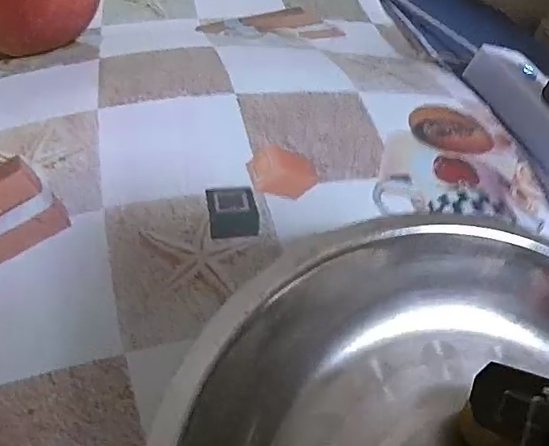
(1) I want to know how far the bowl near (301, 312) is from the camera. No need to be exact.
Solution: About 15 centimetres from the camera.
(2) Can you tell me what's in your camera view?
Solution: A shiny metal bowl sits on a patterned tablecloth near a small dark cube, with part of a red, round fruit at the upper left.
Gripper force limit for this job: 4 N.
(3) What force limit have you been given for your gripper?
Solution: 4 N
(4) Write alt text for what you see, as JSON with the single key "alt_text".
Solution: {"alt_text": "A shiny metal bowl and a small dark green cube on a checkered tablecloth printed with starfish and food pictures"}
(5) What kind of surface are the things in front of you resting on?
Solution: A checkered, printed tablecloth
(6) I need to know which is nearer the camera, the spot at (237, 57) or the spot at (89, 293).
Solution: The spot at (89, 293).
